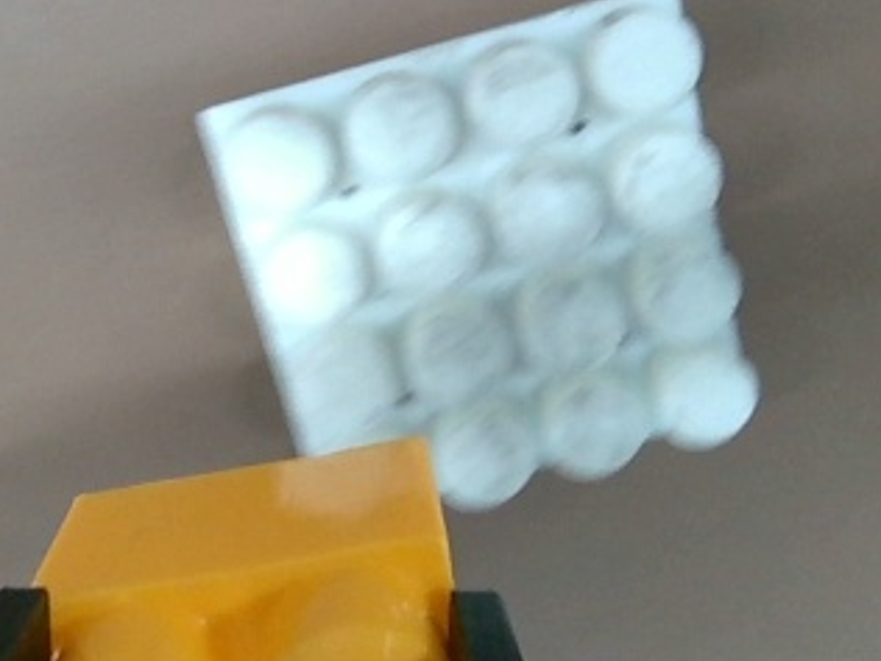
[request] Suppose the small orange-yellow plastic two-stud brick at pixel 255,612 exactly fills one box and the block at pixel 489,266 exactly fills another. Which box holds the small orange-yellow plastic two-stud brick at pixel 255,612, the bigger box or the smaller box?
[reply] The smaller box.
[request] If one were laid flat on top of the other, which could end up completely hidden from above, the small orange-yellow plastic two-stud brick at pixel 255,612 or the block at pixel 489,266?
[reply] The small orange-yellow plastic two-stud brick.
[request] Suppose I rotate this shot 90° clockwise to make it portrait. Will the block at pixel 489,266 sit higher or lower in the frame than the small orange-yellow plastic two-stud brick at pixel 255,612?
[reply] Lower.
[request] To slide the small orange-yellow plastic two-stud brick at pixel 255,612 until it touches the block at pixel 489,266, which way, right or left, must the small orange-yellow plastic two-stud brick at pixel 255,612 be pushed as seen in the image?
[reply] Right.
